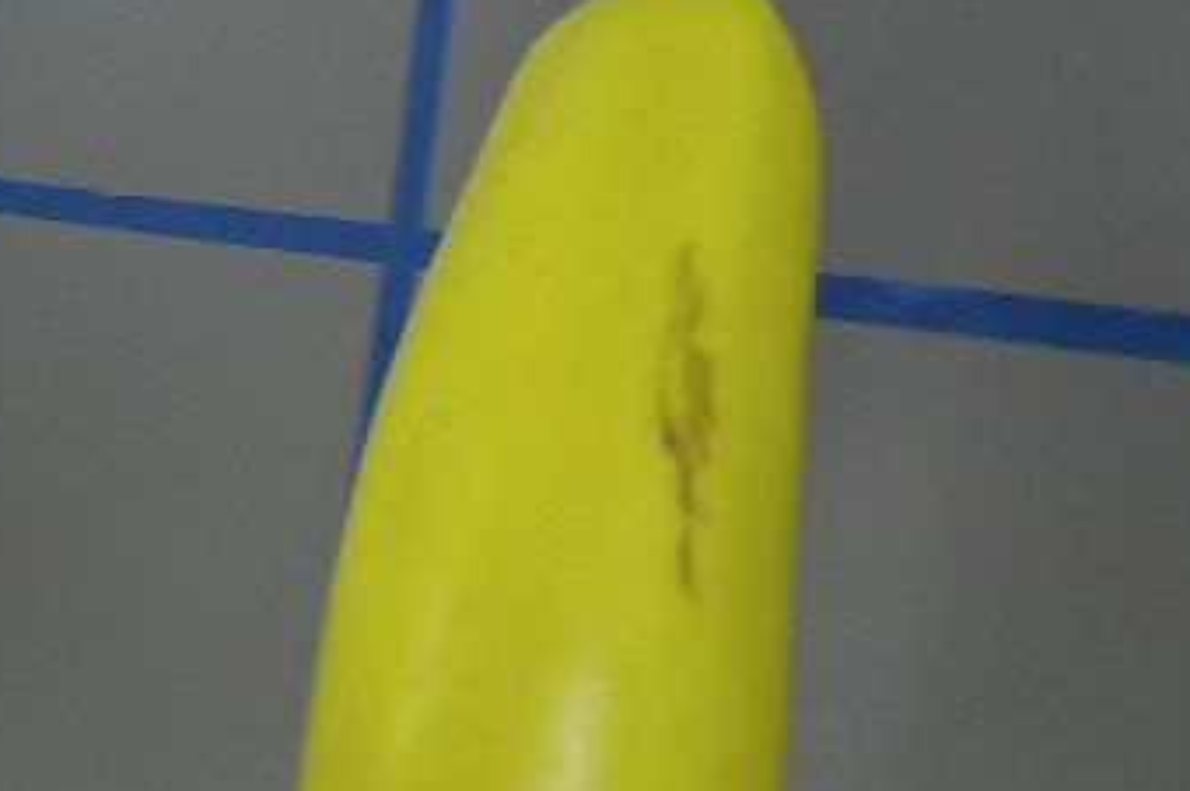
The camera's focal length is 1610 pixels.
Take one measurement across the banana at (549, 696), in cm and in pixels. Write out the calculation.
True span ≈ 3.8 cm
Opposite edges: (317, 686), (782, 708)
Apparent span = √((782 − 317)² + (708 − 686)²) = 466 px
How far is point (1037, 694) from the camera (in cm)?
34.0
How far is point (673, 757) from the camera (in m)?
0.12
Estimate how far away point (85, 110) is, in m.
0.46
